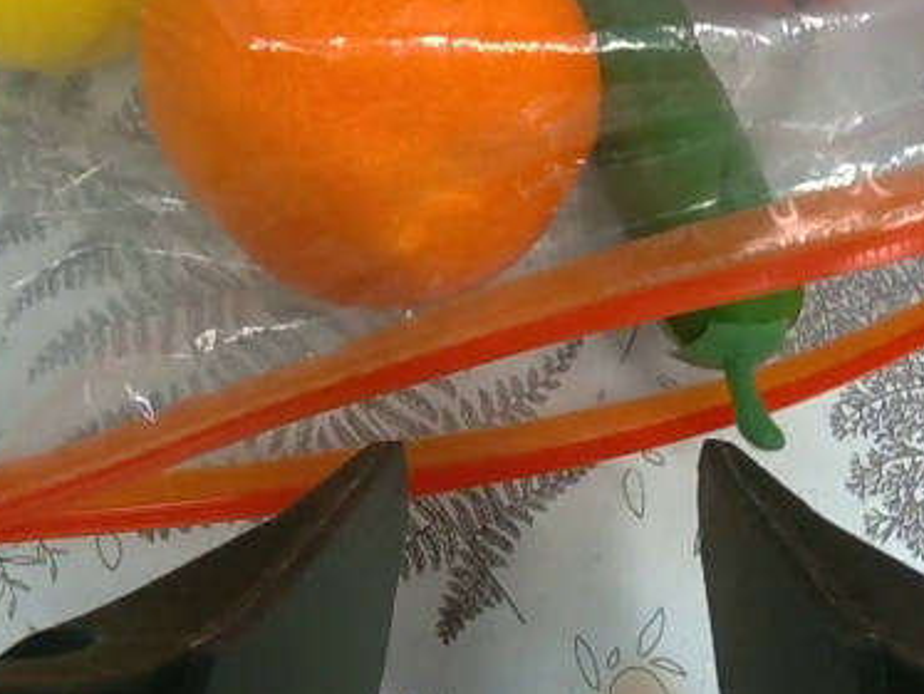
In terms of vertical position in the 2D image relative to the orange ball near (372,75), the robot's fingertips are further down.
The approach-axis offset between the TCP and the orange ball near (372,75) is 3.9 centimetres.
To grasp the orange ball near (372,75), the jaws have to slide left.
